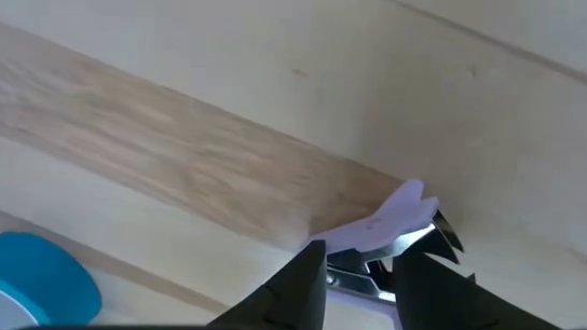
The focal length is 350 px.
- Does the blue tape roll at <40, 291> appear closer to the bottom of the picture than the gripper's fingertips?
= yes
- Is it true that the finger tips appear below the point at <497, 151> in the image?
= yes
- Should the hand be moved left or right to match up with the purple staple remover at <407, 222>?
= right
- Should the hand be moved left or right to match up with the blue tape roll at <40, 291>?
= left
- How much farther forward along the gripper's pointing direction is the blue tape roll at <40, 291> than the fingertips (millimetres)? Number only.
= 33
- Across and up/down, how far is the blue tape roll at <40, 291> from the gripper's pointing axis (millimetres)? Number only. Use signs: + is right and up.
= (-137, -38)
